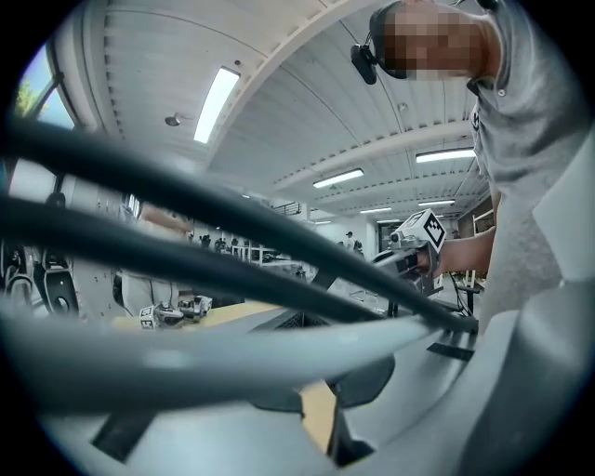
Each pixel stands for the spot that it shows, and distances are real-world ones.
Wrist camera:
The straight-line distance between point x=211, y=151 and point x=390, y=129 is 2.9 meters.
Point x=411, y=282 sits 0.2 meters from the camera.
Looking at point x=231, y=183 and point x=390, y=129, the camera sits closer to point x=390, y=129.
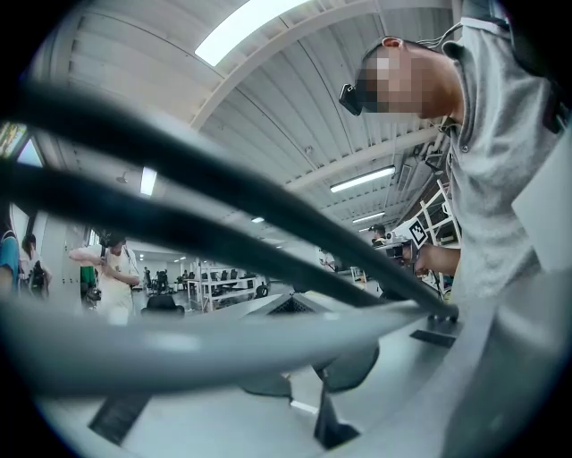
The straight-line distance between point x=338, y=171 and point x=382, y=125 is 1.0 meters.
Point x=212, y=296 sits 2.9 meters from the camera.
Looking at point x=232, y=141 and point x=407, y=246, the camera sits closer to point x=407, y=246.
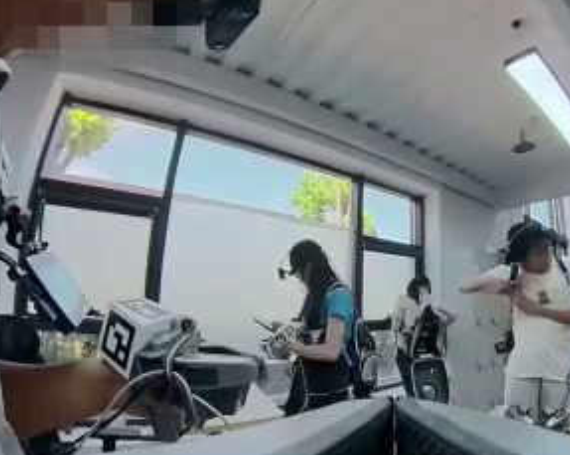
The straight-line distance between point x=551, y=414 and point x=541, y=251 is 0.7 meters.
Point x=513, y=195 sits 3.1 meters from the camera.
Looking at point x=439, y=201 and point x=541, y=251, the camera sits closer to point x=541, y=251.
